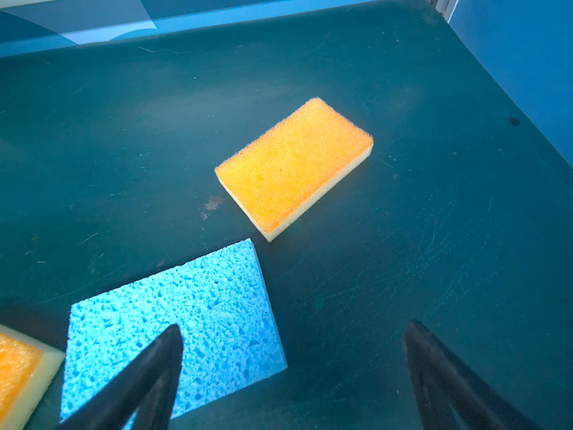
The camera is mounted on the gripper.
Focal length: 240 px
**Guess how far the blue sponge at [202, 298] is from the lens. Roughly is fine. Reply in plain English.**
The blue sponge at [202, 298] lies at roughly 16 centimetres from the camera.

**Say how much deeper the spot at pixel [326, 79] sits than the spot at pixel [64, 335]. Roughly is fine. Reply in plain English.**
In this image, the spot at pixel [326, 79] is behind the spot at pixel [64, 335] by roughly 9 centimetres.

**From the camera's point of view, which is nearer: the spot at pixel [359, 141] or the spot at pixel [232, 86]? Reply in plain English.**
When the spot at pixel [359, 141] and the spot at pixel [232, 86] are compared by distance to the camera, the closer is the spot at pixel [359, 141].

**Determine the distance from the blue sponge at [202, 298] to the spot at pixel [326, 79]. Roughly is fine. Reply in plain English.**
The Euclidean distance from the blue sponge at [202, 298] to the spot at pixel [326, 79] measures 24 centimetres.

**I'd like the distance from the camera to the spot at pixel [255, 55]. Roughly is fine. Reply in plain English.**
From where the picture was taken, the spot at pixel [255, 55] is about 29 centimetres away.

